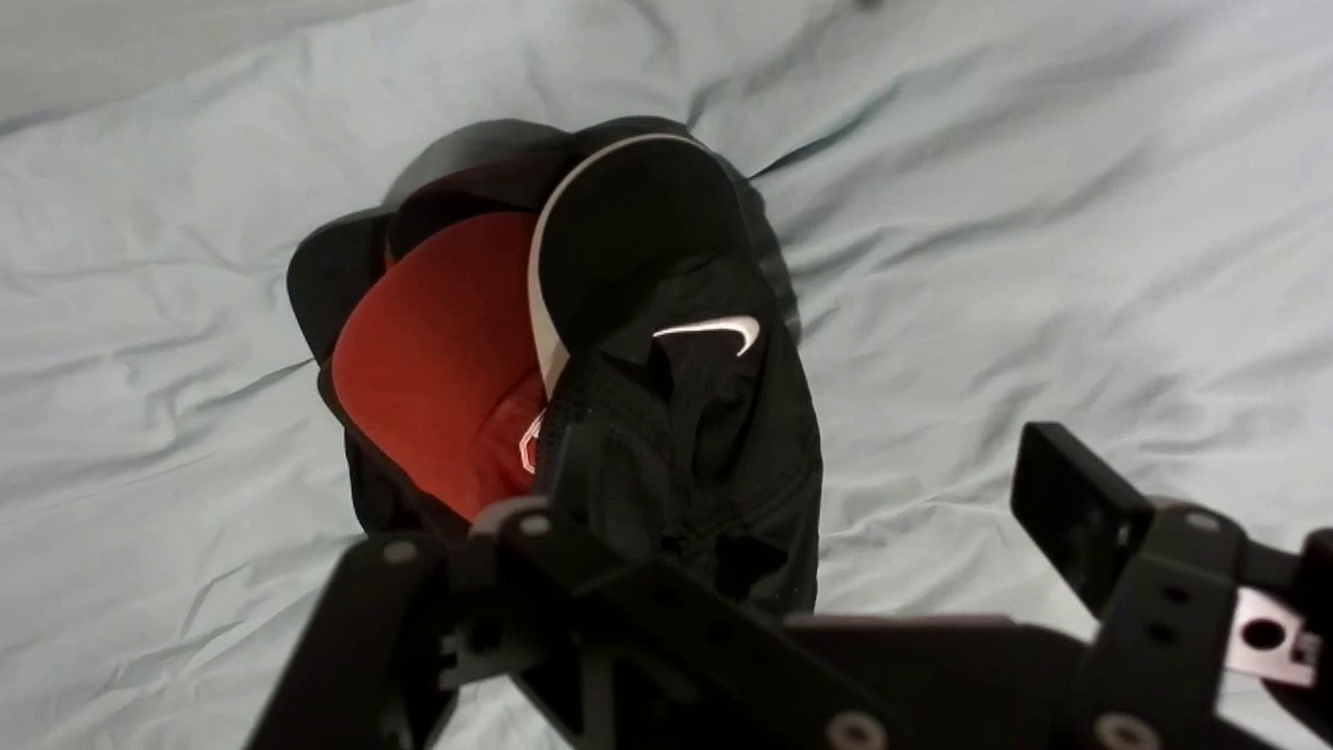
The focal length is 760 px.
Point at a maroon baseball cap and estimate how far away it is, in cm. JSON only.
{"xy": [437, 333], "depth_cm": 32.3}
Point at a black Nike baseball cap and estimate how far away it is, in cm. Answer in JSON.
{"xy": [682, 406], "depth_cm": 33.9}
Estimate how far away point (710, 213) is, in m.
0.343
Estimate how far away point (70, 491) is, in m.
0.553
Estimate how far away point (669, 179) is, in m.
0.345
